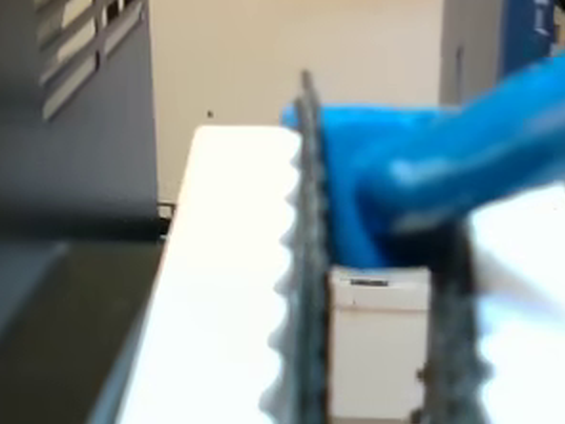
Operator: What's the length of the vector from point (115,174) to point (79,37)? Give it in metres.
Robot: 0.093 metres
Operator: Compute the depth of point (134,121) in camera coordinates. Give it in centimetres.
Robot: 61.0 centimetres
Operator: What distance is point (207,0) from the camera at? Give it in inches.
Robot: 111.9 inches
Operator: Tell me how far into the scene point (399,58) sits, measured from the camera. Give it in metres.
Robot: 2.720 metres
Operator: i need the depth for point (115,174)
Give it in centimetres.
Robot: 57.6 centimetres
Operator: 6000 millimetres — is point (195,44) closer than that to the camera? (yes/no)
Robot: yes
